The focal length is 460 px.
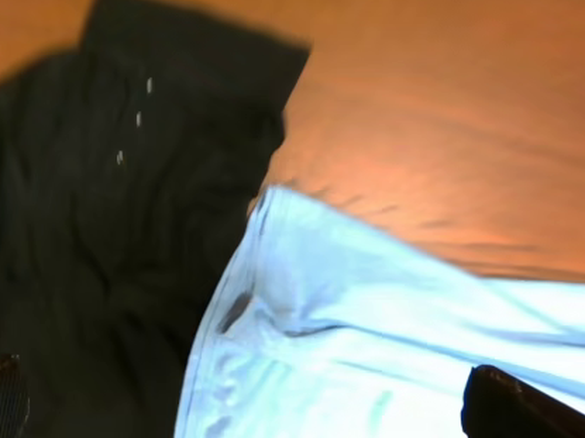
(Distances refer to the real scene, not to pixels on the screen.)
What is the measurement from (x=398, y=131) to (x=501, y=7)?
15.4 cm

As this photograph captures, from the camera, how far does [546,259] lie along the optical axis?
44.3 centimetres

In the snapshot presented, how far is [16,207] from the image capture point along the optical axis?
384 mm

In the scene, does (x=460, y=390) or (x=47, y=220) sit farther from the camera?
(x=460, y=390)

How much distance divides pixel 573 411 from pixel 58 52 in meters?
0.452

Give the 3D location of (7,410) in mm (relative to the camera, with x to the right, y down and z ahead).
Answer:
(-56, 38, 84)

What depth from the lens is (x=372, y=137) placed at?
43.2 centimetres

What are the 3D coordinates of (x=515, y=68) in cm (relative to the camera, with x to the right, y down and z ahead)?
(20.6, -14.1, 44.7)

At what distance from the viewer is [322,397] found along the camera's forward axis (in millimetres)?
419

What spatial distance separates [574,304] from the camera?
44.3 cm

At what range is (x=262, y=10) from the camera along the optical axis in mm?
427

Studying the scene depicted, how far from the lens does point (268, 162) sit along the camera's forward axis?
1.377ft

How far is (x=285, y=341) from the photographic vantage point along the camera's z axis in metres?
0.413

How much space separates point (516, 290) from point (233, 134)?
11.64 inches

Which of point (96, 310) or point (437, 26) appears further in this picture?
point (437, 26)

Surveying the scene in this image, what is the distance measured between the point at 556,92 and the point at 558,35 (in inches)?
2.11

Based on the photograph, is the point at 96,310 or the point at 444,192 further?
the point at 444,192

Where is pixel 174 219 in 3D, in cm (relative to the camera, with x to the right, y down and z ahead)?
(-10.5, 0.0, 39.5)

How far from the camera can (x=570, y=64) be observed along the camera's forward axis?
45.1 cm

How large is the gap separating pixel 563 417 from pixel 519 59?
1.468ft

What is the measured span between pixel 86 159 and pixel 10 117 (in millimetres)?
76
